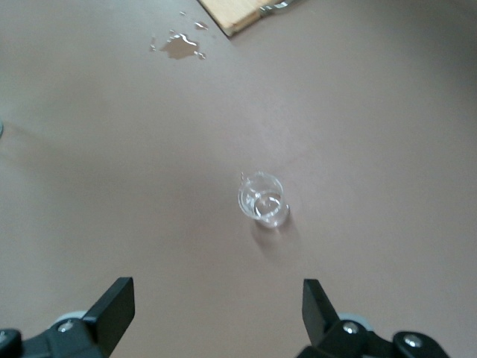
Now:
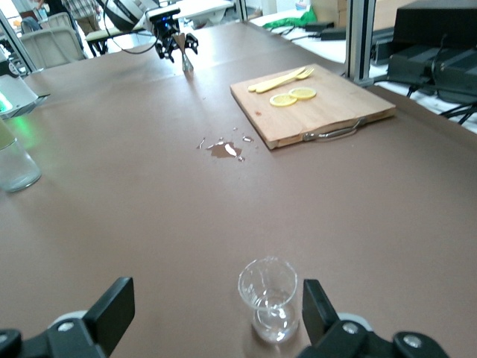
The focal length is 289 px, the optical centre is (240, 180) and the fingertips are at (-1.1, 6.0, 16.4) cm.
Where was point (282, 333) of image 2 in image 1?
[278, 221]
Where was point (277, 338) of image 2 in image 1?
[275, 224]
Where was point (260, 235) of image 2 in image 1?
[242, 140]
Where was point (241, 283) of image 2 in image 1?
[240, 201]
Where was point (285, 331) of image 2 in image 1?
[279, 219]
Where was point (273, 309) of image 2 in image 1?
[267, 205]
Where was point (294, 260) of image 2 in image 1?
[275, 158]
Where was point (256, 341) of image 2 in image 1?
[260, 229]
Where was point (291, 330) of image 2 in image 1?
[284, 216]
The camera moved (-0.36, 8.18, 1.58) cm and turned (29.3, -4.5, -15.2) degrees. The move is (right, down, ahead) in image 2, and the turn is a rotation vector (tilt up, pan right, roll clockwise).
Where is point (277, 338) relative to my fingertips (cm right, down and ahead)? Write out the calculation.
In image 1: (275, 224)
Lens distortion: small
Corrected for the turn = (275, 224) rotated by (-29.3, 4.5, 15.2) degrees = (271, 420)
Shift in y = 420 - 338 = 82 px
Pixels from centre = 420 - 180 = 240 px
Depth = (focal length × move down - pixels from centre × move ahead) / shift = (289 × 8.18 - 240 × 1.58) / 82 = (2364.02 - 379.2) / 82 = 1984.82 / 82 = 24.2 cm
Right of the camera = (x - centre x) × depth / focal length = (277 - 240) × 24.2 / 289 = 3.1 cm
Down from the camera = (y - centre y) × depth / focal length = (338 - 180) × 24.2 / 289 = 13.2 cm
From the fingertips = (right, down, depth) - fingertips = (3.1, 13.2, 24.2) - (-1.1, 6.0, 16.4) = (4.2, 7.2, 7.8) cm
Between the fingers? no
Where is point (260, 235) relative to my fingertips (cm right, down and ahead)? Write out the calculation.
In image 1: (242, 140)
Lens distortion: small
Corrected for the turn = (242, 140) rotated by (-29.3, 4.5, 15.2) degrees = (256, 297)
Shift in y = 297 - 235 = 62 px
Pixels from centre = 297 - 180 = 117 px
Depth = (focal length × move down - pixels from centre × move ahead) / shift = (289 × 8.18 - 117 × 1.58) / 62 = (2364.02 - 184.86) / 62 = 2179.16 / 62 = 35.1 cm
Right of the camera = (x - centre x) × depth / focal length = (260 - 240) × 35.1 / 289 = 2.4 cm
Down from the camera = (y - centre y) × depth / focal length = (235 - 180) × 35.1 / 289 = 6.7 cm
From the fingertips = (right, down, depth) - fingertips = (2.4, 6.7, 35.1) - (-1.1, 6.0, 16.4) = (3.5, 0.7, 18.7) cm
Between the fingers? no
